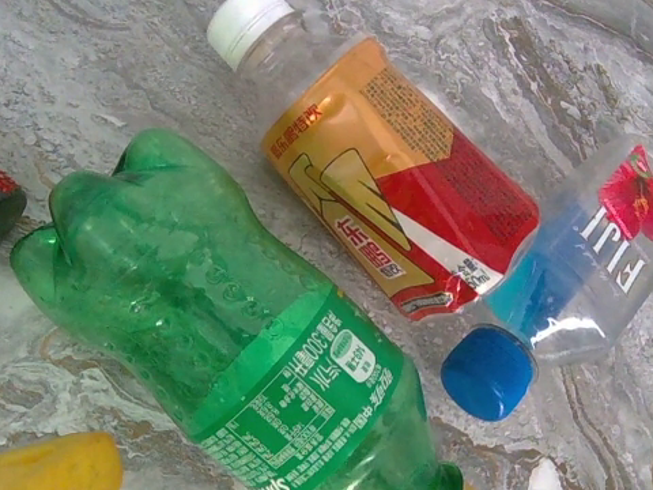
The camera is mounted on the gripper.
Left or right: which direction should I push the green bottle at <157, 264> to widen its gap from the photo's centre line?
left
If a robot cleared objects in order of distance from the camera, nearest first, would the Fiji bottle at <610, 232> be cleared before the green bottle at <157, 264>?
no
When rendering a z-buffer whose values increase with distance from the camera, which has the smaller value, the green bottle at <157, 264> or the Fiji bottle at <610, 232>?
the green bottle
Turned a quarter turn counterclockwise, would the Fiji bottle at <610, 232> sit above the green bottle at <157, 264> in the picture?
yes
